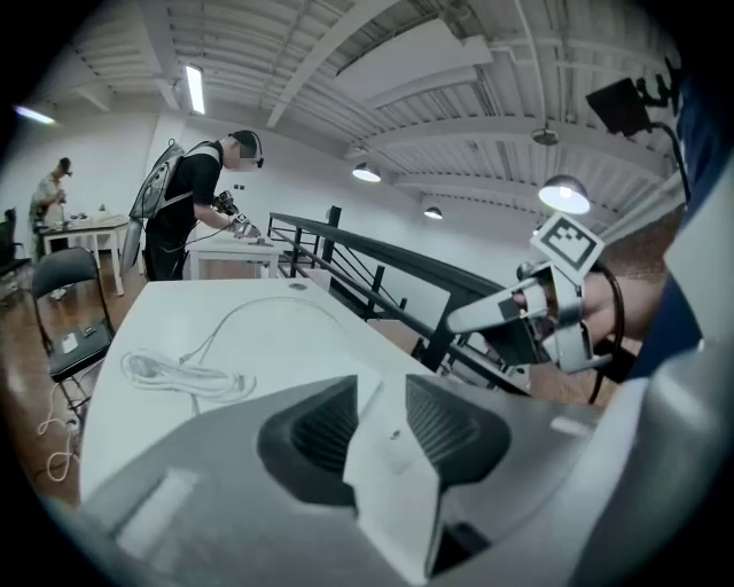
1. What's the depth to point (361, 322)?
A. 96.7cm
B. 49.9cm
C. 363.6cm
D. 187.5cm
B. 49.9cm
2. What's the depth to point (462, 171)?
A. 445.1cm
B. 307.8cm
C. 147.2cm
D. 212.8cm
B. 307.8cm
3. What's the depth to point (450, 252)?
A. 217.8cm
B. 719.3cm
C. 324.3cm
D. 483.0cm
D. 483.0cm
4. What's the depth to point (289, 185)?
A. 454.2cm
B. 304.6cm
B. 304.6cm
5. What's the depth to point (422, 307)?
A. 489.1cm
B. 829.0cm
A. 489.1cm
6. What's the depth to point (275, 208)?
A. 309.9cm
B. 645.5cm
A. 309.9cm
